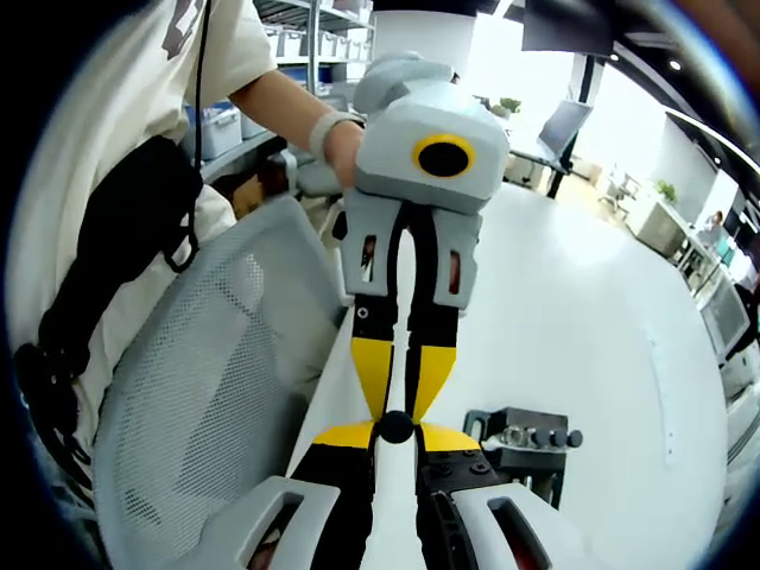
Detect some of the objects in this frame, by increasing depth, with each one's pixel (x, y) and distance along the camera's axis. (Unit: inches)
1. metal shelf rack: [210, 170]; 32.7 in
2. green potted plant: [506, 107]; 85.0 in

